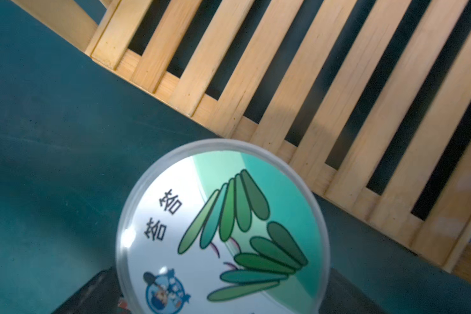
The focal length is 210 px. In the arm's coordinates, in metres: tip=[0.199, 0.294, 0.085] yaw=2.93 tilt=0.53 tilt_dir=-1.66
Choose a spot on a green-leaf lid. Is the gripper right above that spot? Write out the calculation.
Green-leaf lid: at (223, 234)
Going straight down, the gripper lands at: (215, 284)
Gap right in the picture: about 0.003 m
Gap up in the picture: about 0.024 m
Picture right, in the arm's axes = (cos(yaw), sin(yaw)) = (cos(2.93), sin(2.93)) = (-0.978, 0.210)
Picture up, in the arm's axes = (-sin(yaw), cos(yaw)) = (-0.210, -0.978)
Move = gap right * picture right + gap up * picture up = 0.003 * (-0.978, 0.210) + 0.024 * (-0.210, -0.978) = (-0.008, -0.023) m
New position = tip + move = (0.199, 0.294) + (-0.008, -0.023) = (0.191, 0.271) m
Length of the move = sqrt((-0.008)^2 + (-0.023)^2) = 0.024 m
Lined up (within 0.02 m)? 0.024 >= 0.02, so no
